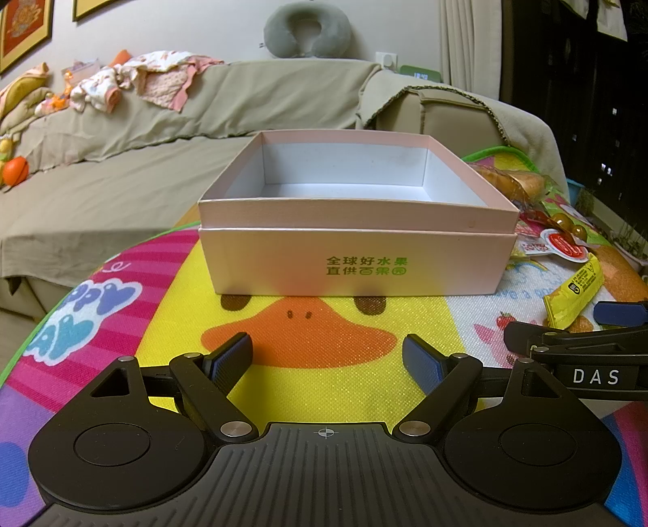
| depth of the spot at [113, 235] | 50.2 cm |
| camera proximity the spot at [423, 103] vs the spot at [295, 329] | the spot at [295, 329] |
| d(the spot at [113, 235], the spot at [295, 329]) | 53.7 cm |
